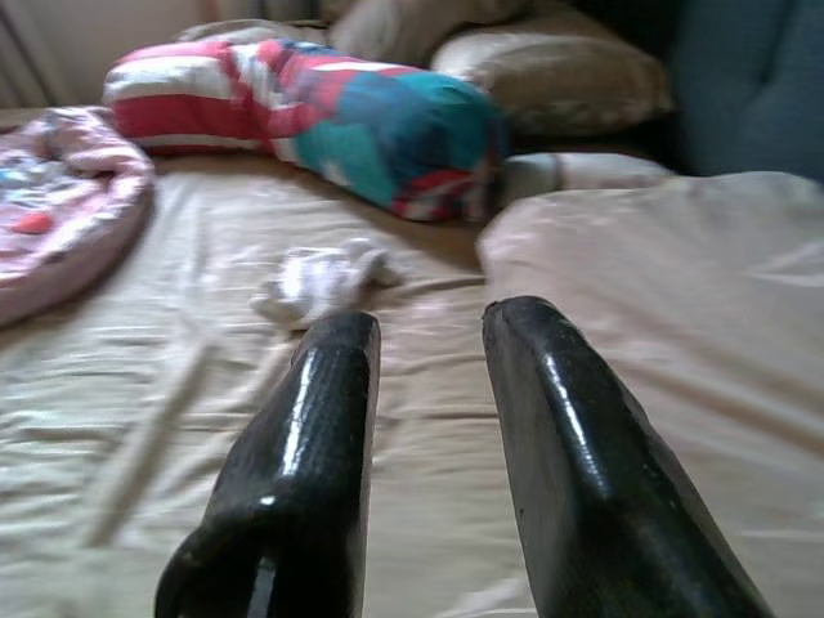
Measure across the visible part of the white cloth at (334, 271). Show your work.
Real size ≈ 18.9 cm
Edges: (255, 310), (384, 248)
Apparent size = √((384 - 255)² + (310 - 248)²) = 143 px
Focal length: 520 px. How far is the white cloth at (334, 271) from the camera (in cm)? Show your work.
Depth = focal length × real size / apparent size = 520 × 18.9 / 143 = 68.7 cm
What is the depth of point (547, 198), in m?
0.644
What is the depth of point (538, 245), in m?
0.560
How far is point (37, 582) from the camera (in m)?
0.422
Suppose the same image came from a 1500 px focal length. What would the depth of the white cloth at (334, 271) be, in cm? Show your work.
Depth = focal length × real size / apparent size = 1500 × 18.9 / 143 = 198.3 cm
